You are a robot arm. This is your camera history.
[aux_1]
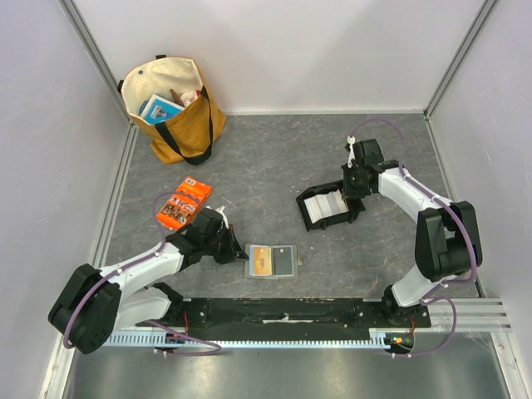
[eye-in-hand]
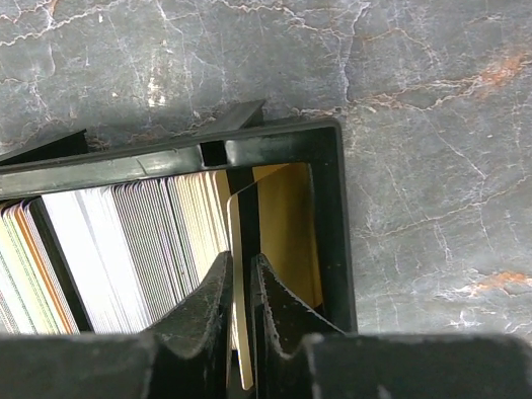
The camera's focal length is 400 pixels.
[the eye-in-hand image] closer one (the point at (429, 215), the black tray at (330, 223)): The black tray at (330, 223).
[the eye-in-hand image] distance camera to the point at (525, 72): 6.6 inches.
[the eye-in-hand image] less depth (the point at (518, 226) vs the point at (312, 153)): The point at (312, 153).
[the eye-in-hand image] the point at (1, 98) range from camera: 7.7 inches.
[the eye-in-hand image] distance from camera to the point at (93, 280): 7.0 inches.
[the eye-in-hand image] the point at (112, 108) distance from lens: 7.5 inches.
